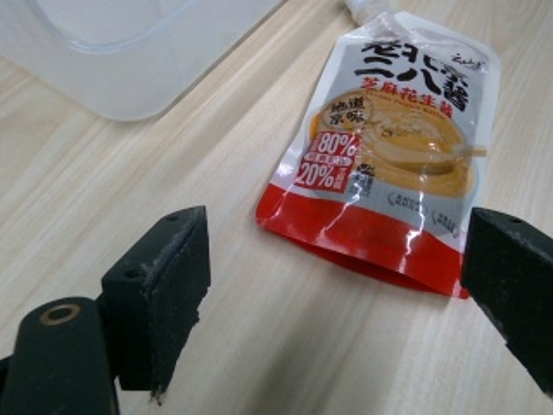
Work out how far the spot at pixel (289, 26) is from the spot at pixel (292, 217). I need it in inches.
5.0
Work out how far the spot at pixel (71, 287) is from the spot at pixel (517, 220). I need it in inches.
5.9
Work out how far the spot at pixel (311, 49) is from the spot at pixel (422, 293). I need it in inches.
5.6
Would the spot at pixel (517, 220) be farther from the viewpoint than the spot at pixel (422, 293)? True or false?
false
Does the spot at pixel (311, 49) appear deeper in the image than the spot at pixel (230, 258)? True or false?
true
camera to the spot at pixel (71, 287) distance pls
I need it in inches.
5.8
distance from camera to the spot at pixel (292, 217), in inches?
6.0
